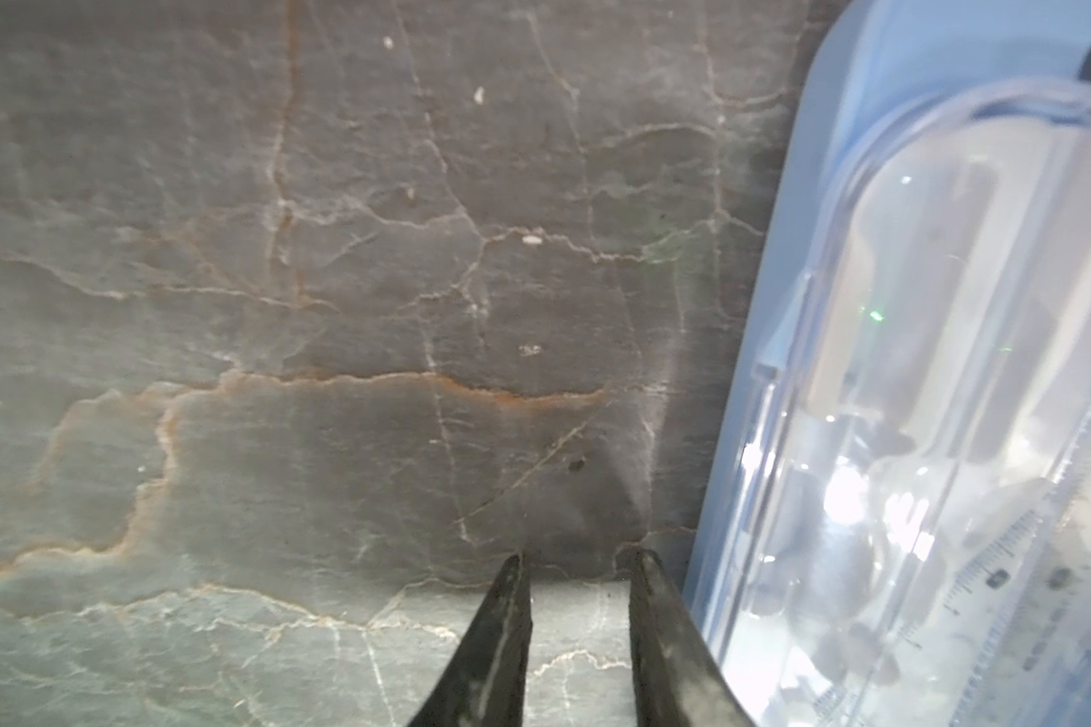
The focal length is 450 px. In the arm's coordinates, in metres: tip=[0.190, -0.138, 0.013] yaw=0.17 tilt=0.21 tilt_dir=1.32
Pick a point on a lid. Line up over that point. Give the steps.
Lid: at (983, 314)
Spot straight below the gripper: (578, 573)
Gap right in the image ≈ 0.066 m
Gap up in the image ≈ 0.058 m
Image right, in the arm's axes = (cos(yaw), sin(yaw)) = (cos(0.17), sin(0.17)) = (0.986, 0.169)
Image up, in the arm's axes = (-sin(yaw), cos(yaw)) = (-0.169, 0.986)
Move = gap right × image right + gap up × image up = 0.066 × (0.986, 0.169) + 0.058 × (-0.169, 0.986) = (0.055, 0.068) m
New position = tip + move = (0.190, -0.138) + (0.055, 0.068) = (0.245, -0.070) m
Length of the move = √(0.055² + 0.068²) = 0.087 m
Lined up already (within 0.02 m)? 0.087 ≥ 0.02, so no
